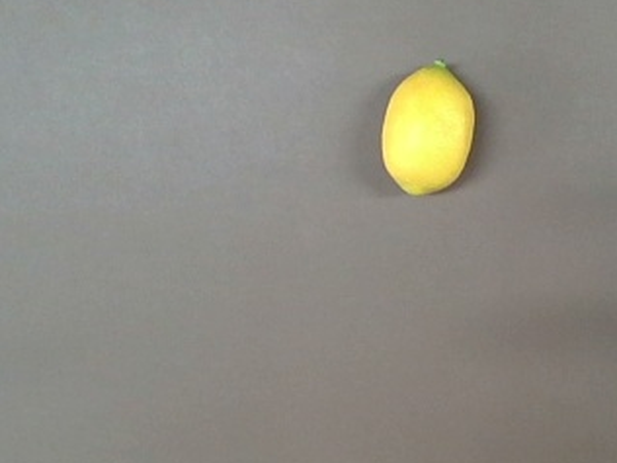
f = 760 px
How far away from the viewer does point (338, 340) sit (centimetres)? Roughly 58.9 cm from the viewpoint.
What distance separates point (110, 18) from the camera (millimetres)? Looks like 585 mm.
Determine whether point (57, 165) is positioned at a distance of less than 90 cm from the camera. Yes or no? yes
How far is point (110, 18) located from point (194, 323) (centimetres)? Estimated: 23.3 cm.
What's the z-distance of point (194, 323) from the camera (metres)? 0.605 m.
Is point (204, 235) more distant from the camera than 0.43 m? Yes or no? yes
